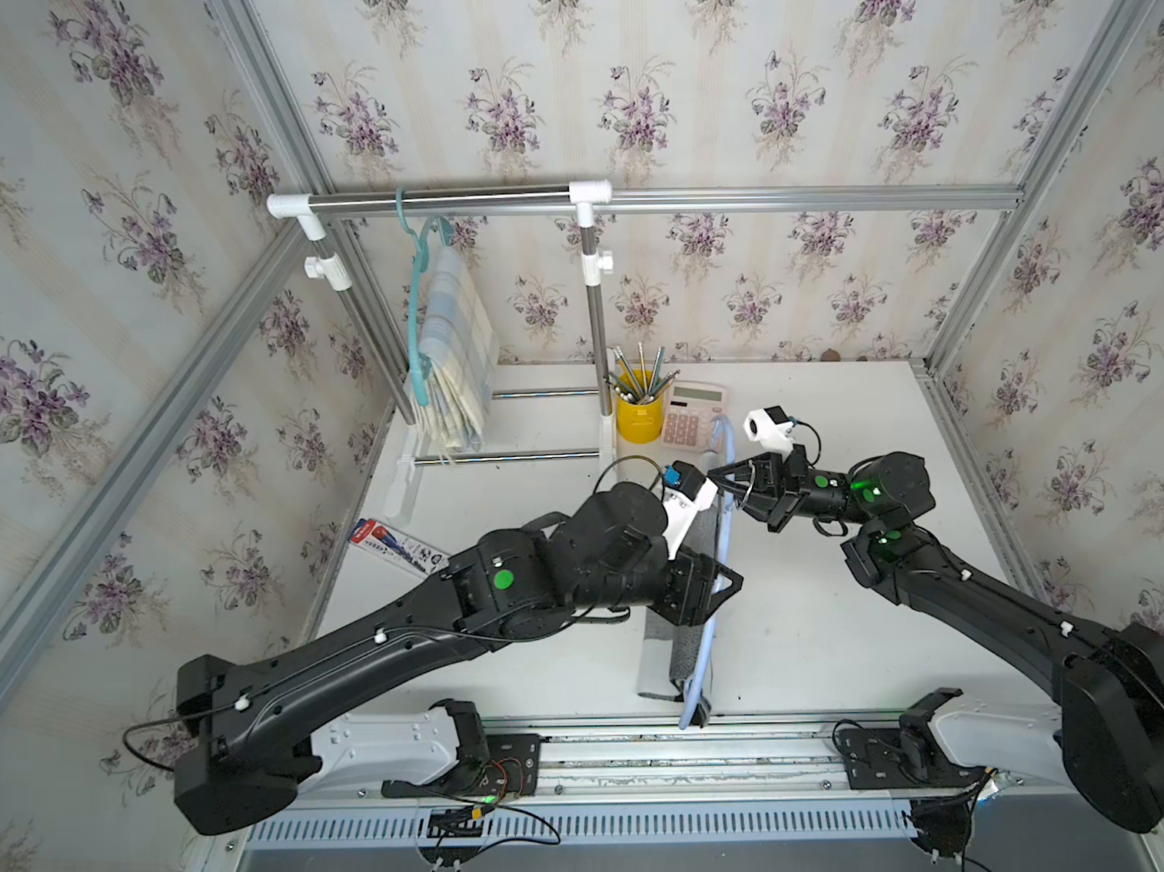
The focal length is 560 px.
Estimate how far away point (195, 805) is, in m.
0.371
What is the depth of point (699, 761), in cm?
76.1
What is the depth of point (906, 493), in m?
0.565
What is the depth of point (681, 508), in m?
0.559
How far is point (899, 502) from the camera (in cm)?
55.9
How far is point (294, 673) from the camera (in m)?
0.403
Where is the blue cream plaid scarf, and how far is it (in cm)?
(459, 356), 84.9 cm
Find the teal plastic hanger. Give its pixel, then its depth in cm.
(423, 364), 77.5 cm
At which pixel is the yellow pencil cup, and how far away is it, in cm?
(636, 423), 103.5 cm
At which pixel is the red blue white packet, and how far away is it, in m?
(377, 538), 0.947 m
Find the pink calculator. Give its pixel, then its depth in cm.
(690, 408), 112.5 cm
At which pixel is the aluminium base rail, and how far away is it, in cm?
(692, 779), 73.6 cm
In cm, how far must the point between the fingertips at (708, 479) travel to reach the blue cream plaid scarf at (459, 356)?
44.3
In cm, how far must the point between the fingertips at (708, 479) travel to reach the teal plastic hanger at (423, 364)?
42.8
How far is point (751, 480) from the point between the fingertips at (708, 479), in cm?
6.3
